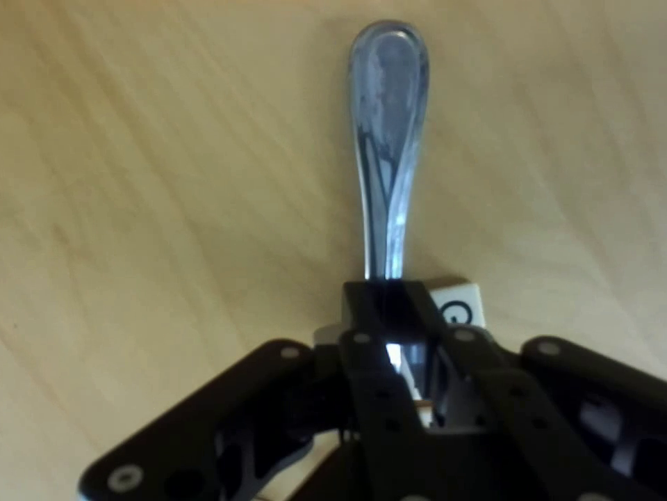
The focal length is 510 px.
depth at the spot at (586, 123) ... 0.169 m
camera range to the silver knife located at (390, 91) ... 0.151 m
d(the spot at (506, 287), the silver knife located at (390, 91)) ... 0.076 m
distance camera to the spot at (506, 287) ... 0.175 m
distance camera to the spot at (84, 129) ... 0.167 m
the spot at (404, 323) depth ... 0.161 m
distance from camera to the spot at (103, 106) ... 0.167 m
the spot at (206, 21) depth from viewpoint ... 0.164 m
